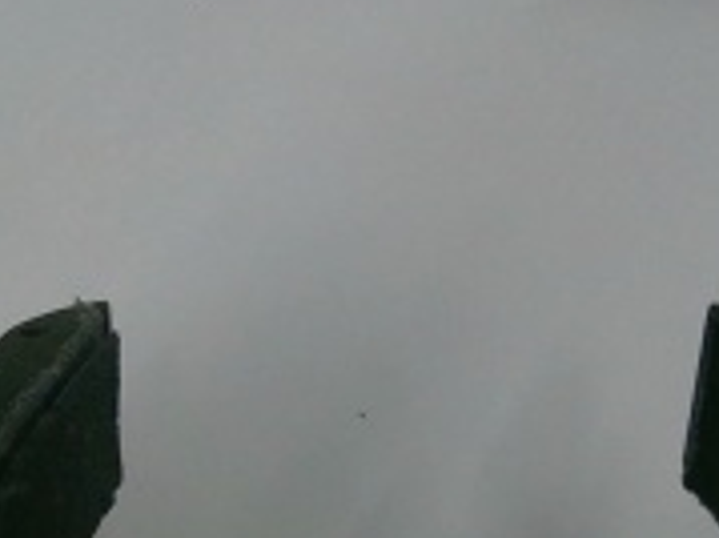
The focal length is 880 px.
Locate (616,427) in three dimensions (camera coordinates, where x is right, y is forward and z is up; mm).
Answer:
(48, 165, -30)

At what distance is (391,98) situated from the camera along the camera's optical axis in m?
0.222

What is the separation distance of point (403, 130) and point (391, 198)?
0.075ft

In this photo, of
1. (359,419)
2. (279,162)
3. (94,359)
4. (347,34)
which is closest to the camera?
(94,359)

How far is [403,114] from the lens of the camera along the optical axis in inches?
8.59

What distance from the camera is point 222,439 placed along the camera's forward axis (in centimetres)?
16.0

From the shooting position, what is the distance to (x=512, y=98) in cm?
22.4

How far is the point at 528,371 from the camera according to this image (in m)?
0.172

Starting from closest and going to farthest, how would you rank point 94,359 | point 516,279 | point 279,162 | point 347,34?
point 94,359
point 516,279
point 279,162
point 347,34

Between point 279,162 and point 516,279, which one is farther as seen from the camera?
point 279,162

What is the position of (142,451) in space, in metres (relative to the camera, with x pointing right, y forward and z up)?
(-0.040, 0.158, -0.034)

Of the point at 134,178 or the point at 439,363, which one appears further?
the point at 134,178

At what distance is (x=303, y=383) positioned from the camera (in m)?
0.168

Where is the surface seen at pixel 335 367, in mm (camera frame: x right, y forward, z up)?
(-5, 171, -19)

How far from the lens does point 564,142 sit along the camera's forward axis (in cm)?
21.3

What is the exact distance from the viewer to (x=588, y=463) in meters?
0.160

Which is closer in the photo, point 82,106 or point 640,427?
point 640,427

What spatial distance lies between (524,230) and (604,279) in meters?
0.020

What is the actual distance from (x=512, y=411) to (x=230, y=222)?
0.244ft

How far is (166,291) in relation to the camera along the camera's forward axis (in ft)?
0.596

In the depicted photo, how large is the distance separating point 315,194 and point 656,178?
0.080 meters

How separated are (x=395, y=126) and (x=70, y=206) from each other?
7.9 centimetres
